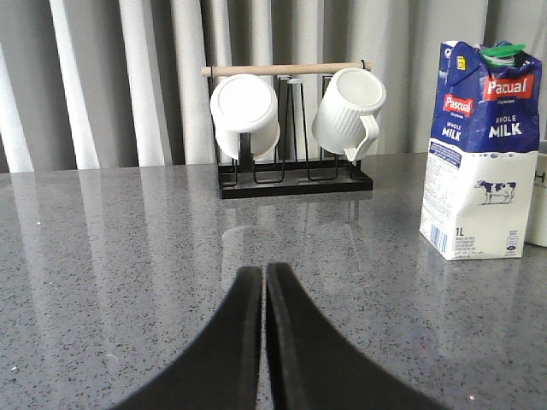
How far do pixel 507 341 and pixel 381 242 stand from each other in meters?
0.166

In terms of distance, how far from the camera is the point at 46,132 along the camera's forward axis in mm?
740

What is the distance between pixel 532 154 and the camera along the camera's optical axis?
364 millimetres

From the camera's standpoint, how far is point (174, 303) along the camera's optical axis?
34.7 cm

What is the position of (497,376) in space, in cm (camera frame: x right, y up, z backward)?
(14.1, -12.0, -26.7)

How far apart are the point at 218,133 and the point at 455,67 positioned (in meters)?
0.305

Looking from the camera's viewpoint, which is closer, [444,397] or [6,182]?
[444,397]

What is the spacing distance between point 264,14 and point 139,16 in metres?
0.201

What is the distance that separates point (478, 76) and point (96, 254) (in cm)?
39.6

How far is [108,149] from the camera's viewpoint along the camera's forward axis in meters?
0.751

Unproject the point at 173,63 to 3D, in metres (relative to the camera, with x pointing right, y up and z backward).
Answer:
(-0.178, 0.216, -0.742)

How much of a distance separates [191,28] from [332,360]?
0.702 metres

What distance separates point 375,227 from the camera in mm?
485

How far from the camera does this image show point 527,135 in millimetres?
357

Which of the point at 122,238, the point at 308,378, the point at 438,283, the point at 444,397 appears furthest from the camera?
the point at 122,238

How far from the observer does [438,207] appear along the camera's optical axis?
1.382 ft

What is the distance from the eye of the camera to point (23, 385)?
0.873 feet

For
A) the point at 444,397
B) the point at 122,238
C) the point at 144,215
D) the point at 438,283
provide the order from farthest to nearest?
the point at 144,215 → the point at 122,238 → the point at 438,283 → the point at 444,397

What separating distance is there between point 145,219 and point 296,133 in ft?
1.076

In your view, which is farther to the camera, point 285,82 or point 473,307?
point 285,82

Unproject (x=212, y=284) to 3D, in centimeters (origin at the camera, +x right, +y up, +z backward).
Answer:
(-5.5, -8.8, -37.3)

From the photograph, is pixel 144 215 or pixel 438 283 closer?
pixel 438 283

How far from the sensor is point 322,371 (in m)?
0.066
